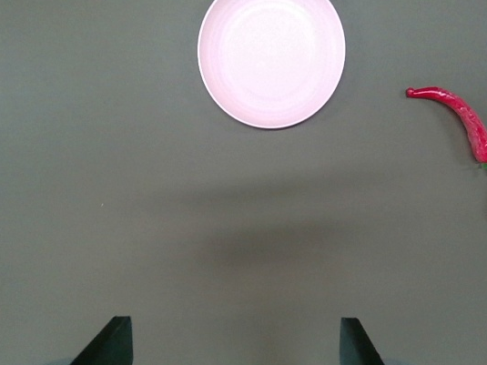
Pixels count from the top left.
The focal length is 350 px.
Is the gripper going to be short of the pink plate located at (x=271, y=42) even after moving 820 millimeters in the direction it points? Reply YES or NO. Answer: NO
The pink plate: lateral and vertical shift needed to align the TCP? Answer: 26 millimeters to the right, 238 millimeters up
